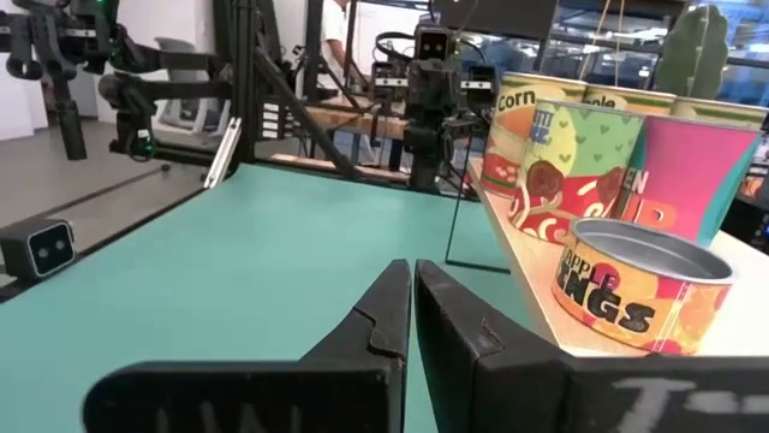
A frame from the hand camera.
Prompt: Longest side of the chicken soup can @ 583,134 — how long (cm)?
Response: 8.3

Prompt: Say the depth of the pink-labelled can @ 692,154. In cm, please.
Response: 21.8

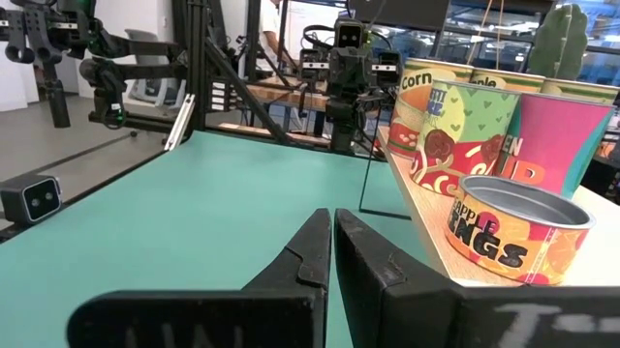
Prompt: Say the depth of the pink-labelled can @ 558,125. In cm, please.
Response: 21.9

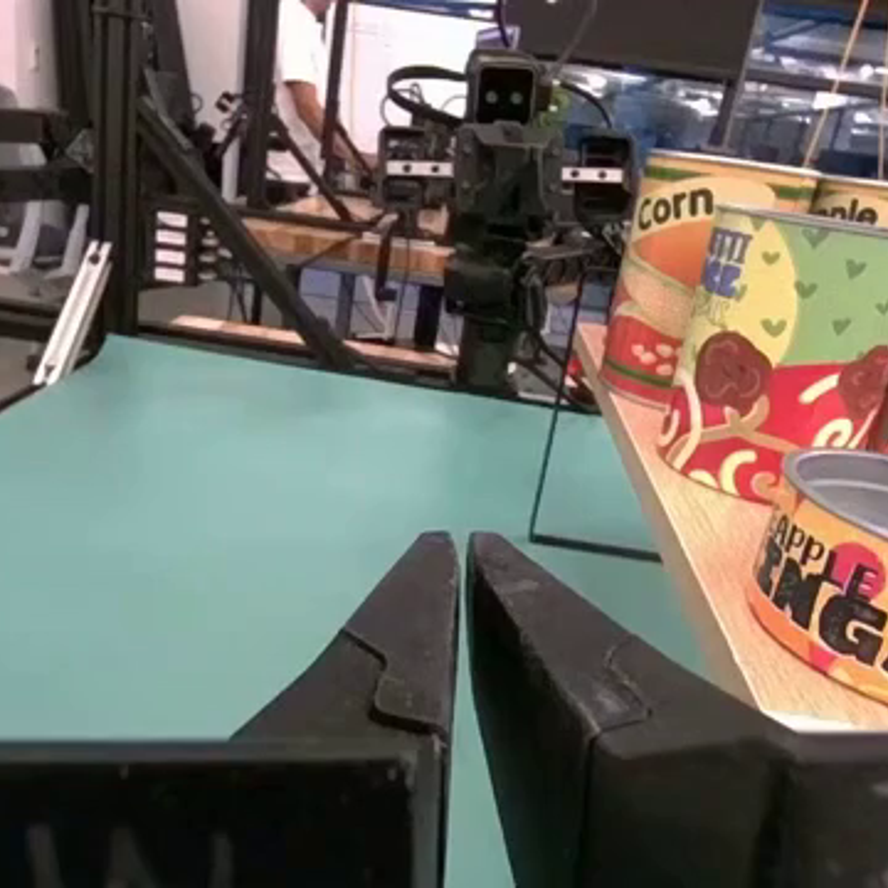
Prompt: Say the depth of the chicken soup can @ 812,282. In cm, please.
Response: 22.1

